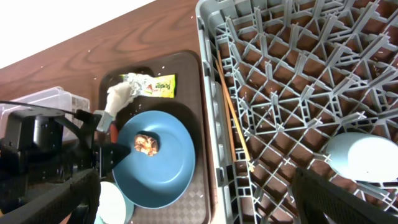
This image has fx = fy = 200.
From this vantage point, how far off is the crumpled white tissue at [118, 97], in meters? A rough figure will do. Its depth is about 0.53 m.
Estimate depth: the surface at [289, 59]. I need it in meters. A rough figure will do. Estimated at 0.40 m.
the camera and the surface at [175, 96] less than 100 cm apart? yes
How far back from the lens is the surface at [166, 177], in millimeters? I'd estimate 453 mm.
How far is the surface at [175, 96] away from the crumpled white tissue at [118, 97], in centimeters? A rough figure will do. Straight line: 16 cm.
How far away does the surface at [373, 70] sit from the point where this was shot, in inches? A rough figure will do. 14 in, roughly.
